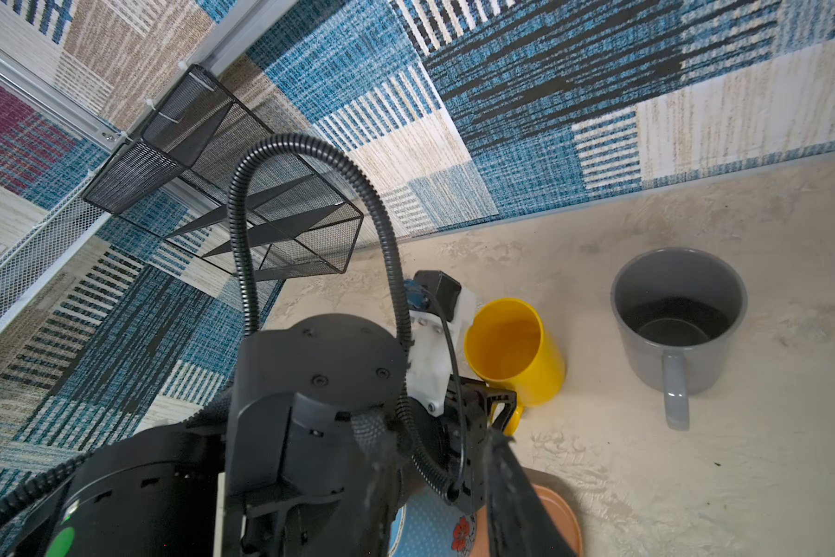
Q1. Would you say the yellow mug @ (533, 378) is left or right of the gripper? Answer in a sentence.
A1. I'd say right.

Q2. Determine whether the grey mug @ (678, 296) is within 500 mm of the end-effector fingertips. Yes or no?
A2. Yes

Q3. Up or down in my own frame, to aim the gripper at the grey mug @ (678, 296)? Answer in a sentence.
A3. You'd move down.

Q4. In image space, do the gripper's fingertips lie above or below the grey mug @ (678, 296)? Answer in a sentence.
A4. In the 2D image, the gripper's fingertips are below the grey mug @ (678, 296).

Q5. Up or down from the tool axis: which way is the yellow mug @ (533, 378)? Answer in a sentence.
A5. The gripper should go down.

